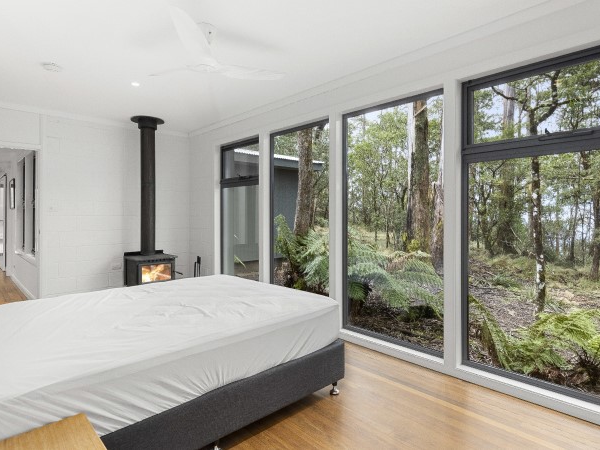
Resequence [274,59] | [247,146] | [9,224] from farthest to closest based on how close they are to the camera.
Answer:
[9,224] > [247,146] > [274,59]

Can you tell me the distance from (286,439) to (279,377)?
320mm

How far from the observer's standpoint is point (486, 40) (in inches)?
111

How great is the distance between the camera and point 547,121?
2664 millimetres

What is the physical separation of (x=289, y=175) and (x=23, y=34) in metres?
2.84

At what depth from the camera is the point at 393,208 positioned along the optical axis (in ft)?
11.8

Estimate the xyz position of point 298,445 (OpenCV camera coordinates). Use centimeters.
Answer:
(-1, 118, 201)

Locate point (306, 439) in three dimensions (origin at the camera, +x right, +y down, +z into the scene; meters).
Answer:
(0.03, 1.18, 2.06)

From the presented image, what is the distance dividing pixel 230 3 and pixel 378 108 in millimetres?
1745

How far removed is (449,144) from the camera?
9.85 feet

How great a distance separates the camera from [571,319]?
262cm

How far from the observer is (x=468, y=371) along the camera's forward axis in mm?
2905

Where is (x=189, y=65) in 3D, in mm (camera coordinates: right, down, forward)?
(-830, -1193, 2760)

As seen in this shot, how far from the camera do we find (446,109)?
3036 millimetres

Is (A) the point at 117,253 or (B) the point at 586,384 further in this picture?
(A) the point at 117,253

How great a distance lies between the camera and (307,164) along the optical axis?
4404mm

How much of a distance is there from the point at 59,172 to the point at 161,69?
2.40m

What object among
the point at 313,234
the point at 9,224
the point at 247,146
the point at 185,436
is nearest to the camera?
the point at 185,436

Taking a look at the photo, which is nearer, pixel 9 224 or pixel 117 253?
pixel 117 253

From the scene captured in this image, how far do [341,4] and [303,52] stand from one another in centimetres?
72

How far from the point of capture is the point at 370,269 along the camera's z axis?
377cm

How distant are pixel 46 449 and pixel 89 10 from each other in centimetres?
262

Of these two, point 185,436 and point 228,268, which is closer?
point 185,436
